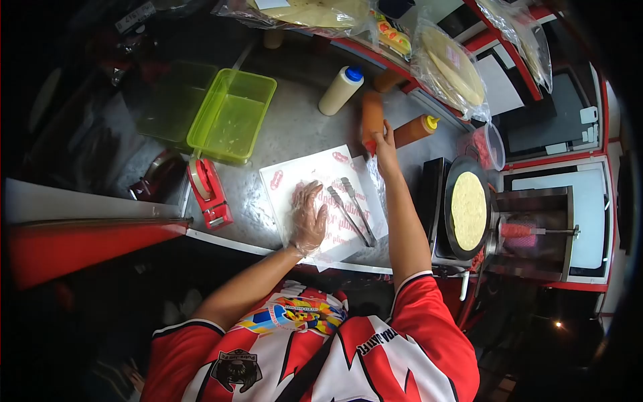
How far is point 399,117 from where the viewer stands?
646 mm

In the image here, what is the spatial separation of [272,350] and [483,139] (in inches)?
40.90

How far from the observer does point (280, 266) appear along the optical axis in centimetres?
43.0

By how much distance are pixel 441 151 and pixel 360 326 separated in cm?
75.5

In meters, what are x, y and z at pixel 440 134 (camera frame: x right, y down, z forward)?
(0.522, -0.298, 0.744)

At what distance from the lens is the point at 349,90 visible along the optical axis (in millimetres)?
425

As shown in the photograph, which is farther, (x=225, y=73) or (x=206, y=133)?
(x=206, y=133)

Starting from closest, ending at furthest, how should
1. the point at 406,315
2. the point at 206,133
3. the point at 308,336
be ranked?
the point at 308,336 < the point at 406,315 < the point at 206,133

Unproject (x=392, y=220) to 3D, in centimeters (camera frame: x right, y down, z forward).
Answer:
(17.0, 4.0, 46.0)

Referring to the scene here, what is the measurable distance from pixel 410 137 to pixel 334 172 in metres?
0.245

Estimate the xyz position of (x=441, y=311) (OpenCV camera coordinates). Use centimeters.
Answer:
(21.0, 18.6, 27.4)

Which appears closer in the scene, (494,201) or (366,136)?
(366,136)

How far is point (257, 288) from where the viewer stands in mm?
373

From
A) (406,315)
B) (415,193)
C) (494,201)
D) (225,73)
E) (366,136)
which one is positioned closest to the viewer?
(406,315)

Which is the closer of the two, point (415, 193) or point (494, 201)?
point (415, 193)

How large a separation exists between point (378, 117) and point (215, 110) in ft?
1.434

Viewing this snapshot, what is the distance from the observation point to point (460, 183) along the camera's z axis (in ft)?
1.740

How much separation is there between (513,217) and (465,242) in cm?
57.6

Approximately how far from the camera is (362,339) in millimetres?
249

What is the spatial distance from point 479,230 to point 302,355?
693mm

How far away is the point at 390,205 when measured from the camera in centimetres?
46.8

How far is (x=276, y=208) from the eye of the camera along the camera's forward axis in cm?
50.2

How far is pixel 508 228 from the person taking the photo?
633 millimetres
